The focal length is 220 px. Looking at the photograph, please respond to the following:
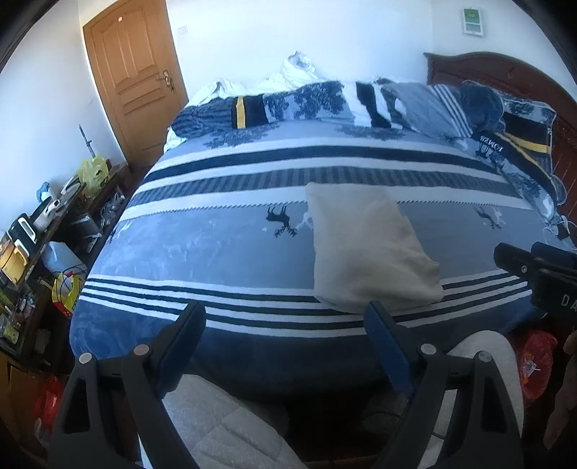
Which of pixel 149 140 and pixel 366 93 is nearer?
pixel 366 93

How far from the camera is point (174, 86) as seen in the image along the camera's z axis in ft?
4.741

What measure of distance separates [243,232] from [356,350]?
32.6 cm

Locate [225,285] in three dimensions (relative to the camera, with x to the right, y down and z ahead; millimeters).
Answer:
(-110, 78, 390)

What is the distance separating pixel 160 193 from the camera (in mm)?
654

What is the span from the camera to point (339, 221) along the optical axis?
449 millimetres

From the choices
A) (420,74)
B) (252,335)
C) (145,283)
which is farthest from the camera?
(420,74)

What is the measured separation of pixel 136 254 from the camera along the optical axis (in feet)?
1.542

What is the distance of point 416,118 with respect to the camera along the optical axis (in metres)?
0.748

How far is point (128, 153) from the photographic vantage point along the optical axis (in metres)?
1.844

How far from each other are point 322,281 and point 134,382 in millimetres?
333

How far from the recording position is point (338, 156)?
0.671 metres

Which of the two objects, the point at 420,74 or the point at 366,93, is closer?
the point at 366,93

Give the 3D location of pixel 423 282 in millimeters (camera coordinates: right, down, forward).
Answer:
(245, 72, 337)

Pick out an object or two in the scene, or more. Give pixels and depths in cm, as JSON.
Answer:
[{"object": "bed", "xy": [216, 249], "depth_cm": 45.0}]

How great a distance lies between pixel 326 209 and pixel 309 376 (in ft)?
1.100

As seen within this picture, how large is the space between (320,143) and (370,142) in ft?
0.647

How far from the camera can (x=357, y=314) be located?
1.078ft
